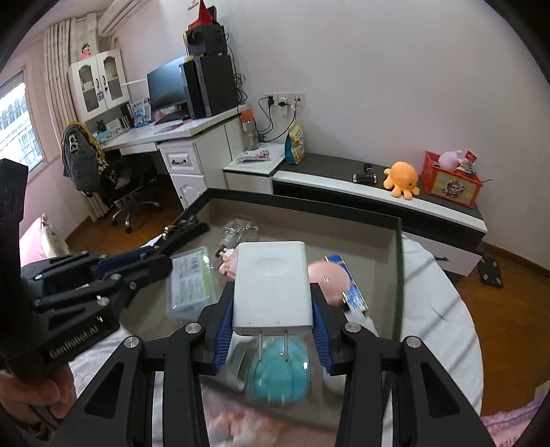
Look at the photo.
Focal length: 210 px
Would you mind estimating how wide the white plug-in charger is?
~3.8 cm.
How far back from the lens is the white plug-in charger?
~10.6 cm.
